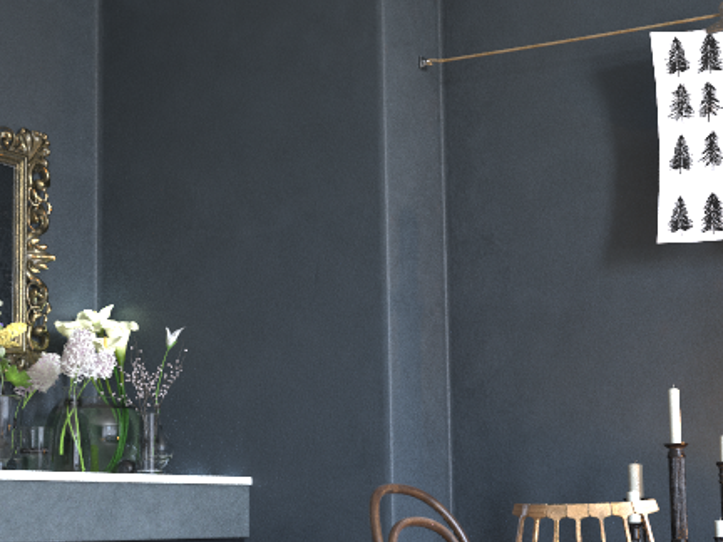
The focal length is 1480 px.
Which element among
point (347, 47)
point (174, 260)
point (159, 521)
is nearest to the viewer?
point (159, 521)

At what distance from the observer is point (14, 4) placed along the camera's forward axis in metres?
4.56

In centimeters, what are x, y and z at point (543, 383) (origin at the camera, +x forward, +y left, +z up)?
(409, -50, -31)

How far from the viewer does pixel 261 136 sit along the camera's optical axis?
439 centimetres

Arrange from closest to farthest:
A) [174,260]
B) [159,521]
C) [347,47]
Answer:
[159,521], [347,47], [174,260]

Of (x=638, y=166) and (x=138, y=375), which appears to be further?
(x=138, y=375)

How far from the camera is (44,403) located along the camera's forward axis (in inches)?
176

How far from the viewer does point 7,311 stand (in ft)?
14.3

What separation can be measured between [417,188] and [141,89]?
40.0 inches

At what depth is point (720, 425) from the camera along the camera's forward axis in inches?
149

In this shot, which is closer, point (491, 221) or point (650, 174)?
point (650, 174)

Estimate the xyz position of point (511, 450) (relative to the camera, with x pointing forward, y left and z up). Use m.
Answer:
(4.11, -0.42, -0.50)

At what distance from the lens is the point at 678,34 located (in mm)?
3873

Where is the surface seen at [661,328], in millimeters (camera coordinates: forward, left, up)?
(3903, -796, -153)

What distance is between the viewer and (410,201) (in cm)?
421

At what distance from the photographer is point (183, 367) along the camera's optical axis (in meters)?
4.46

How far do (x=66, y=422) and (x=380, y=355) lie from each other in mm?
893

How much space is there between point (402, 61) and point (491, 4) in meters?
0.33

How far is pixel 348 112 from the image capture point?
4223 millimetres

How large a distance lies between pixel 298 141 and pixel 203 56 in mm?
483

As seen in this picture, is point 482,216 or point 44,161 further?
point 44,161

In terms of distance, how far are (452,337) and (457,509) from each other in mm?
496

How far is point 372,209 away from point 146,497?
100 cm
